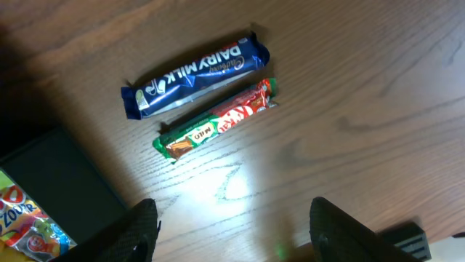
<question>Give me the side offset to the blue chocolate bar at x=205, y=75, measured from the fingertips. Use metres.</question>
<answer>left 0.023 metres</answer>
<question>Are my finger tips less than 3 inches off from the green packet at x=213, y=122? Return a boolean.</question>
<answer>false</answer>
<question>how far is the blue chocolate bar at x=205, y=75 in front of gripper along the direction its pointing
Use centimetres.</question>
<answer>14.5 centimetres</answer>
